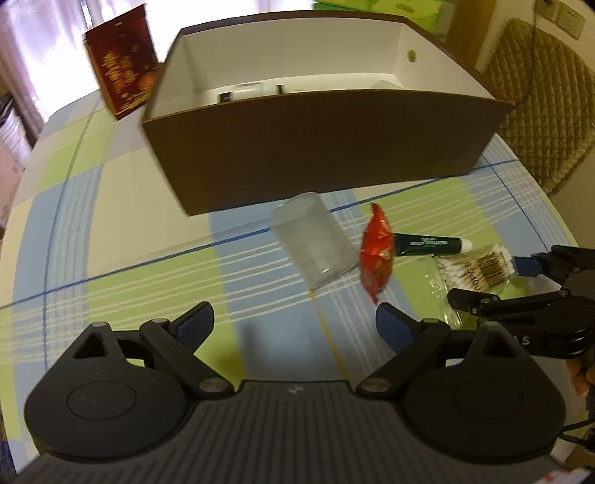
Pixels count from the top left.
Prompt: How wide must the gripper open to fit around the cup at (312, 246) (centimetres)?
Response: Around 5.5 cm, I'd say.

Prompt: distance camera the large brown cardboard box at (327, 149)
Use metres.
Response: Somewhere near 0.214 m.

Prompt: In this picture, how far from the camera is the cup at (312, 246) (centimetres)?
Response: Looks like 24.1 cm.

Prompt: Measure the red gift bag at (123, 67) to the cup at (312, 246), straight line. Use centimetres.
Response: Just about 35.5 cm.

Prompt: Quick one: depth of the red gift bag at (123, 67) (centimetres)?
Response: Around 27.3 cm.

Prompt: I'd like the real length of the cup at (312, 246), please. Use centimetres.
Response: That's around 8.1 cm.

